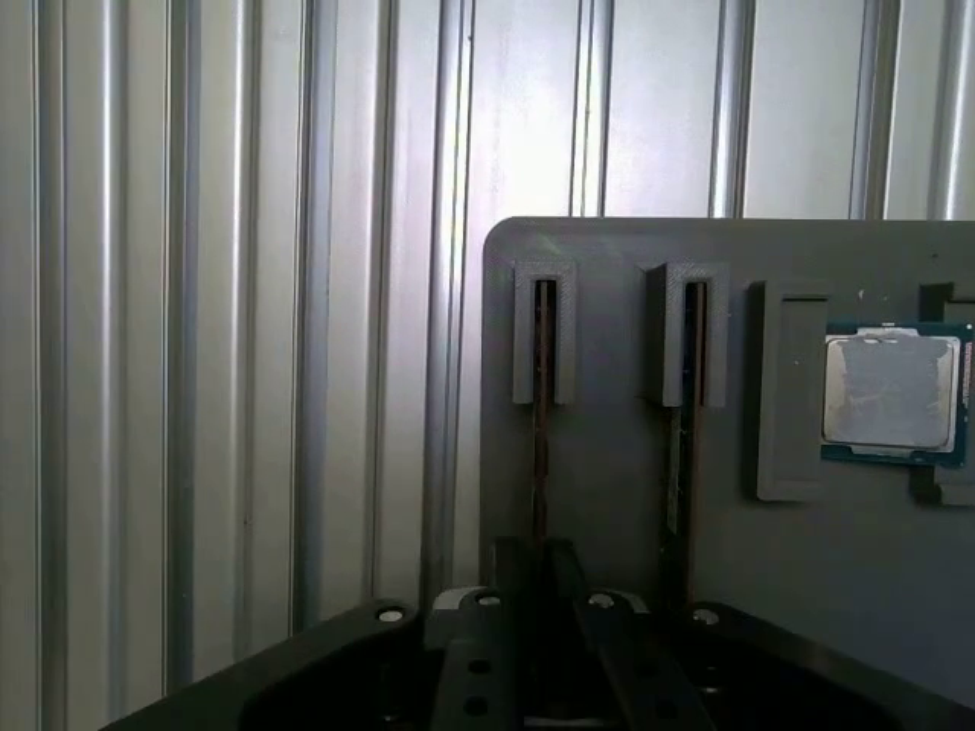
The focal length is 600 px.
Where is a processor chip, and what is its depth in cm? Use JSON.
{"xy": [895, 407], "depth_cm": 15.4}
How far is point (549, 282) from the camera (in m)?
0.15
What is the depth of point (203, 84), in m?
0.17
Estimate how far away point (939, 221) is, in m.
0.16
